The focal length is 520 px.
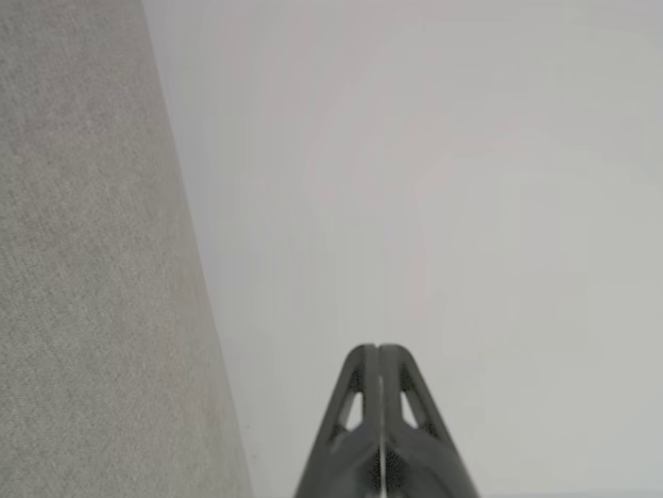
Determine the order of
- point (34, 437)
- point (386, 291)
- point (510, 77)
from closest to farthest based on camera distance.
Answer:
point (34, 437) < point (510, 77) < point (386, 291)

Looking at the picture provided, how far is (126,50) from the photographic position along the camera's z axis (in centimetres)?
32.1

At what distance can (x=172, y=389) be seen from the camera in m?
0.345

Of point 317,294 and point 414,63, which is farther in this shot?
point 317,294

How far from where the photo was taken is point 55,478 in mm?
225

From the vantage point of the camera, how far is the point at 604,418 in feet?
2.182

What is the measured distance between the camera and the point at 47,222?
0.761 feet

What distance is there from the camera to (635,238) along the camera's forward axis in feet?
1.776

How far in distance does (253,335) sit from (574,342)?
0.404 metres

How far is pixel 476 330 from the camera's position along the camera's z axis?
63.0cm

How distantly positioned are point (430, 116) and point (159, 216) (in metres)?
0.292

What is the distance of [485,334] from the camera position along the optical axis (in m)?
0.631

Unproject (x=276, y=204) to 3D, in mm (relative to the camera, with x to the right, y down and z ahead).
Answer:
(-59, -49, 593)

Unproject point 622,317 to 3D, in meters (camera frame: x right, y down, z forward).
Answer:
(0.345, 0.080, 0.589)

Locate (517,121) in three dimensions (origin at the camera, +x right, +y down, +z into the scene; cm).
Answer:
(18.4, -12.6, 50.9)

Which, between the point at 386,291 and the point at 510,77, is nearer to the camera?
the point at 510,77

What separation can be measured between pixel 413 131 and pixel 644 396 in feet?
1.514

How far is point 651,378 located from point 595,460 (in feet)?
0.529

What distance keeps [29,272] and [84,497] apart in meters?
0.107

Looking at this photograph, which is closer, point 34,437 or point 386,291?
point 34,437

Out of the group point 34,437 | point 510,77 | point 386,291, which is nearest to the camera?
point 34,437

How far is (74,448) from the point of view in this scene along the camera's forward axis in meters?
0.238

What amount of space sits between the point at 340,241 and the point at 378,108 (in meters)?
0.155
